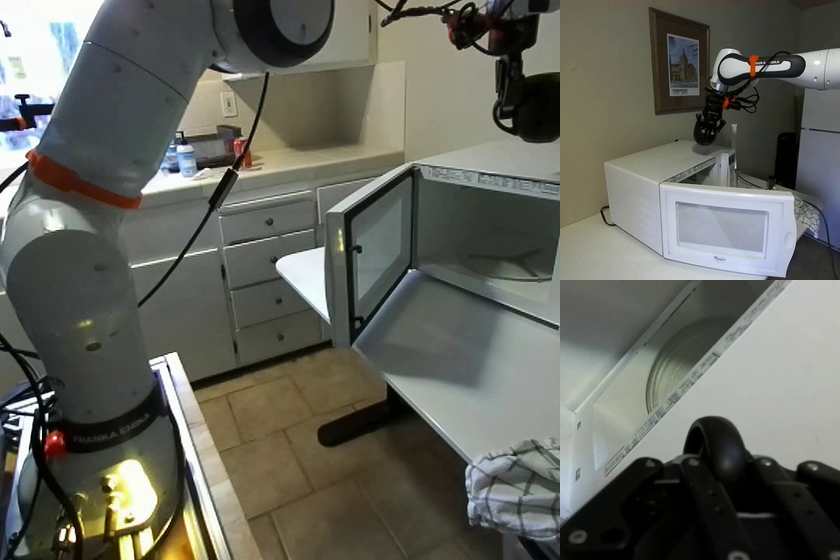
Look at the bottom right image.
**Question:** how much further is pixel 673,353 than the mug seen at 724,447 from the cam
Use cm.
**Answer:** 38.4

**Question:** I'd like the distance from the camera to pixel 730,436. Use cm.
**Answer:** 14.6

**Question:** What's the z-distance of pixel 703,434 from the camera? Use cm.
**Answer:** 15.1

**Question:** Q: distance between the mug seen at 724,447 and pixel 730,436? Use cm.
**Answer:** 0.8

